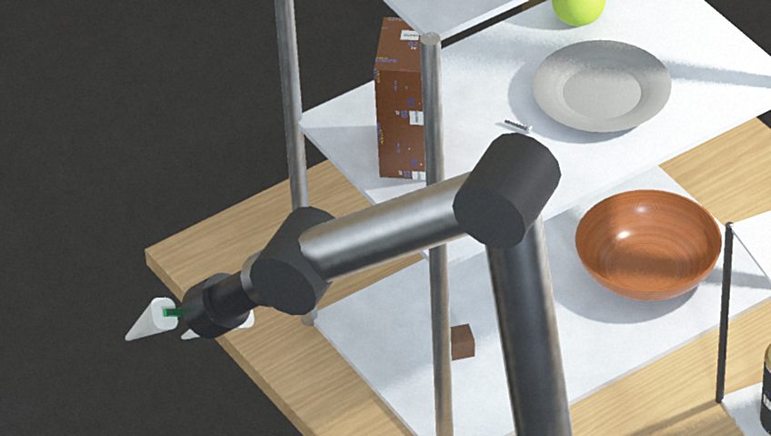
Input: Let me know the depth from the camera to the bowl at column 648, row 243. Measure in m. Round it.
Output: 3.6
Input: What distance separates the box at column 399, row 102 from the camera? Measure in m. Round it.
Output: 3.2
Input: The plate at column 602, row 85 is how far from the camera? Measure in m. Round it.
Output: 3.3
